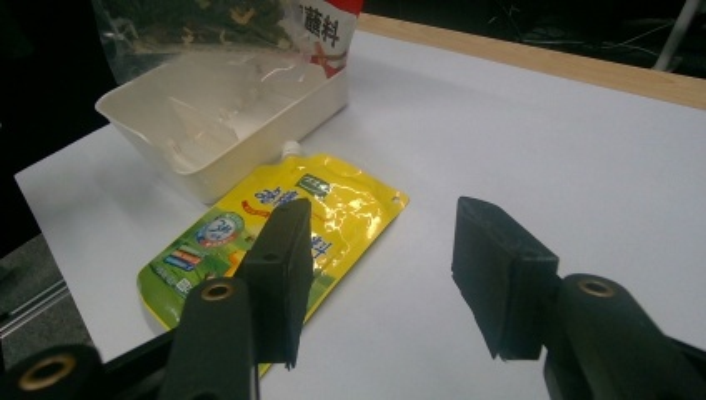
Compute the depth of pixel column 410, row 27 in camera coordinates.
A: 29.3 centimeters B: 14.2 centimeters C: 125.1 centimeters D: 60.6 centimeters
D
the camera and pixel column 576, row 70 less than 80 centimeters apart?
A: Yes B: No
A
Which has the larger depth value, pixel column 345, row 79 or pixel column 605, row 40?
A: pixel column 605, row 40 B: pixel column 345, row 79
A
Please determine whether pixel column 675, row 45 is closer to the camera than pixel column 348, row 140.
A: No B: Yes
A
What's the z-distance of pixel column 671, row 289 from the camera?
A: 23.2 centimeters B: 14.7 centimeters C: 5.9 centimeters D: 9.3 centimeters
A
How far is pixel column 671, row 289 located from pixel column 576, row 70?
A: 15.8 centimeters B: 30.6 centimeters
B
